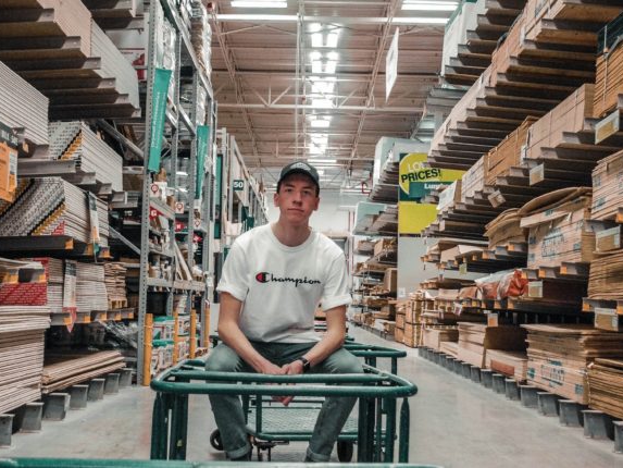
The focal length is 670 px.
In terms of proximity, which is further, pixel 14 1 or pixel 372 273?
pixel 372 273

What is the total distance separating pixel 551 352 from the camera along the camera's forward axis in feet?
17.6

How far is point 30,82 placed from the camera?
5.08 meters

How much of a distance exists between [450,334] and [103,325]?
516cm

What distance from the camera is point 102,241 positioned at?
16.4 ft

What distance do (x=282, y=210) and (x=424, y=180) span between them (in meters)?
9.82

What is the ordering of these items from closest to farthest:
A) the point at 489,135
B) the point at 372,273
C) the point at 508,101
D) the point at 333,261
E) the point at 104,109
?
the point at 333,261
the point at 104,109
the point at 508,101
the point at 489,135
the point at 372,273

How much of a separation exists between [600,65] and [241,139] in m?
21.1

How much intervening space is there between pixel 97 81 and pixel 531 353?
4.16 m

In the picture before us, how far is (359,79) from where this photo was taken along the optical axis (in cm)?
1860

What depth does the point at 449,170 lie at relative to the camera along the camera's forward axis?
12181 millimetres

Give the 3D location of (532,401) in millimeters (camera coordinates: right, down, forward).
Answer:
(1805, 1372, 5687)

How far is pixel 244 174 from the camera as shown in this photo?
1637 cm

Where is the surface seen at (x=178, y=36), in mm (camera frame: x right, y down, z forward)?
(-1395, -2076, 6981)

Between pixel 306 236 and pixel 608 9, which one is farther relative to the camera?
pixel 608 9

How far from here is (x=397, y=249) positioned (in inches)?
555

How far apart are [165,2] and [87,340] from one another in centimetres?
331

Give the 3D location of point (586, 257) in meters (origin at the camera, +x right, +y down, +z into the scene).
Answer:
(1.98, 0.17, 5.03)

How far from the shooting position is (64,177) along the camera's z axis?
4591 millimetres

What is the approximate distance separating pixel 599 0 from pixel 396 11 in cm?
949

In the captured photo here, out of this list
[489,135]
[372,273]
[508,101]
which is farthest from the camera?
[372,273]

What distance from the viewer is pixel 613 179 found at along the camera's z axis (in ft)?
14.9
